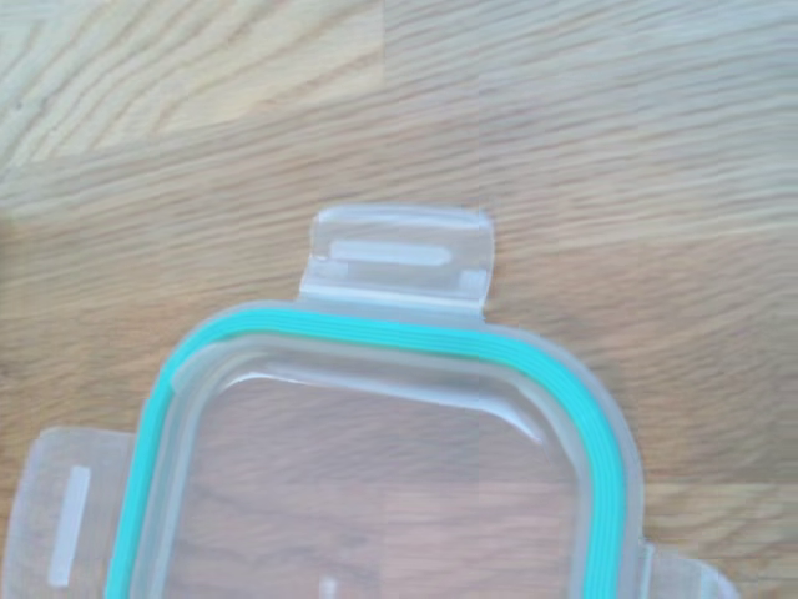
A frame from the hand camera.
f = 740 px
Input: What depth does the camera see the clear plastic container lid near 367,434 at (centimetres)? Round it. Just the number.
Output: 18
